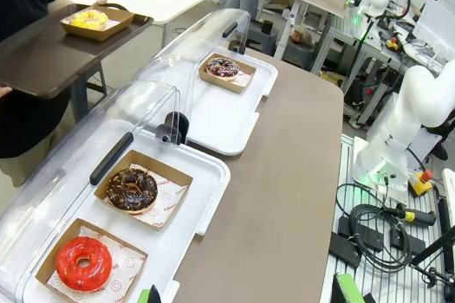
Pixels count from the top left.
If a hook dragged the chocolate donut at <131, 190> horizontally until it lined up with the picture's centre, would it move left or right?
1. left
2. right
2.
If a loop walks image rows from top to bottom, which of the red-glazed donut at <89, 278> or the chocolate donut at <131, 190> does it hit first?
1. the chocolate donut
2. the red-glazed donut
1.
